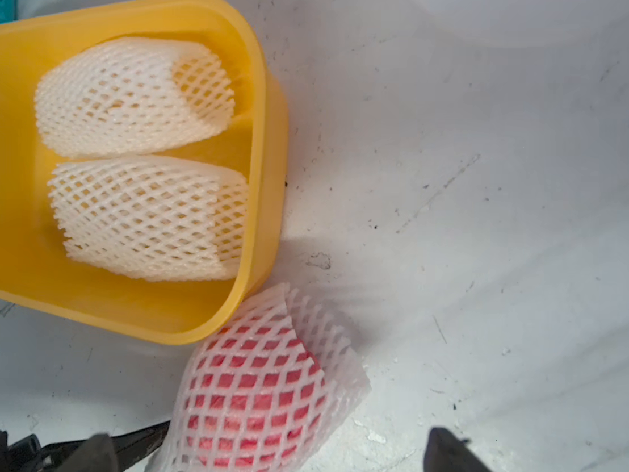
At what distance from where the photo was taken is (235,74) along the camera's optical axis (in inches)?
8.87

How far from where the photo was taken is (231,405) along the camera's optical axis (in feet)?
0.570

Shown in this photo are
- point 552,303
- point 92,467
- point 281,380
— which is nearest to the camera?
point 92,467

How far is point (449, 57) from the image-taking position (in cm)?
21.0

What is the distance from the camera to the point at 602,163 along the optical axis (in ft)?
0.638

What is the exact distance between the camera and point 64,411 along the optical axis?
0.296 m

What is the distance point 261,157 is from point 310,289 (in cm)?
9.1

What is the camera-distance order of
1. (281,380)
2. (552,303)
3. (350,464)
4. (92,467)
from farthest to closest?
(350,464), (552,303), (281,380), (92,467)

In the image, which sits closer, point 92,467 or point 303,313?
point 92,467

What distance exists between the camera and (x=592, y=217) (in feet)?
0.643

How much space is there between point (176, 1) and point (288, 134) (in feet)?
0.294

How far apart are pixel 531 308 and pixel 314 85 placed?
0.524ft

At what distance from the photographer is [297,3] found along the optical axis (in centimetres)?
23.1

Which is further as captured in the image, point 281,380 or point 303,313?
point 303,313

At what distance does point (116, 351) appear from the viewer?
0.915 feet

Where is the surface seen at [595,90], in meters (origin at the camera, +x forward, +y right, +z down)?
(0.195, 0.127, -0.063)

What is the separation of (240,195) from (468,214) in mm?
119

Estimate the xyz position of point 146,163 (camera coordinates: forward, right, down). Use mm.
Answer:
(212, -99, -39)

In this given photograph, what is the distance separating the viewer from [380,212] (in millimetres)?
221

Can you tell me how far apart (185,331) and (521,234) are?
172mm

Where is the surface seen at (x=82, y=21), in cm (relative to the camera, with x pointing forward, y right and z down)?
(20.1, -13.3, -11.4)

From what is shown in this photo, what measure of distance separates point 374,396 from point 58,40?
0.907ft

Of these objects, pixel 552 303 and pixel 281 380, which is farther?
pixel 552 303
